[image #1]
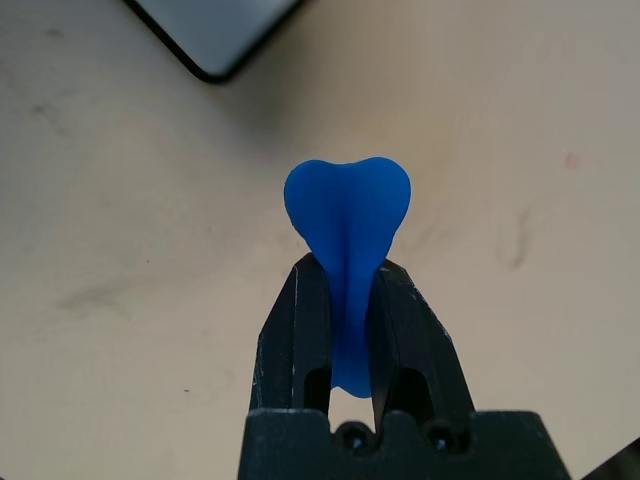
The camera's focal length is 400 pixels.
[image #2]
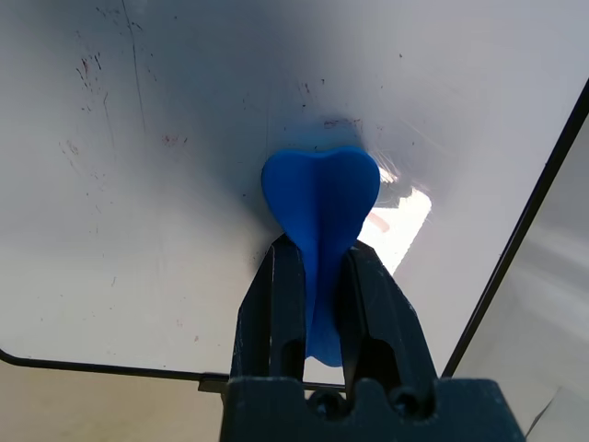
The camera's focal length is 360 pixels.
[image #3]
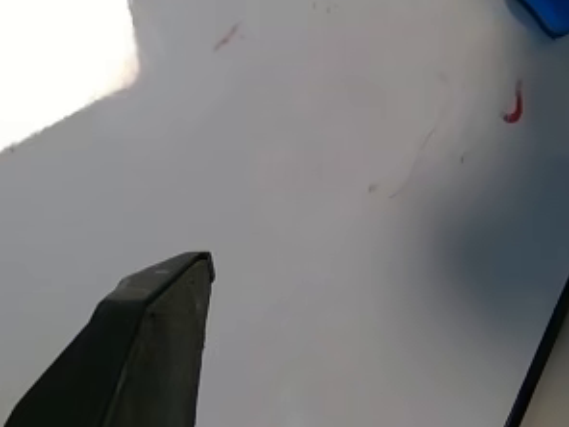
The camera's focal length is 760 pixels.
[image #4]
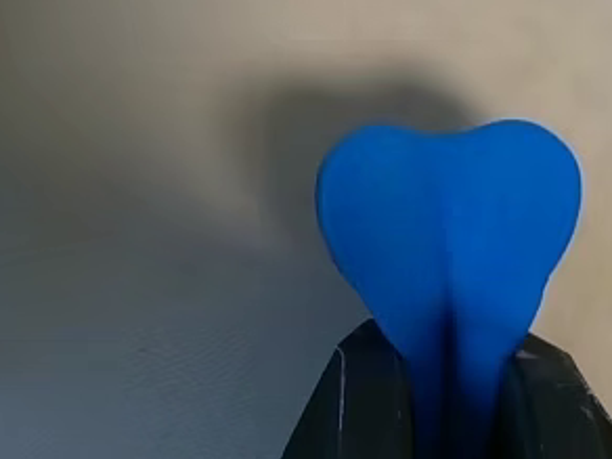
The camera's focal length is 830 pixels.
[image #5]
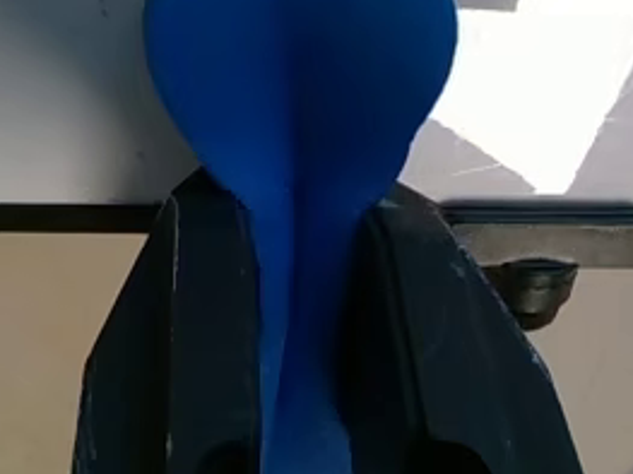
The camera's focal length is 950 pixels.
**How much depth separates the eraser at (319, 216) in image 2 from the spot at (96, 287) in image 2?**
by 4.1 centimeters

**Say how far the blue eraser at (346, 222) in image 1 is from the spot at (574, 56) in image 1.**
About 19.6 centimeters, straight-line.

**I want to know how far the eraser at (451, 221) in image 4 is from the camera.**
Its depth is about 10.2 centimeters.

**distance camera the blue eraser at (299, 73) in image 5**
10.2 centimeters, roughly.

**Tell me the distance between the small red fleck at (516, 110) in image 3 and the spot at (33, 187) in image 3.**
Around 16.8 centimeters, point to point.

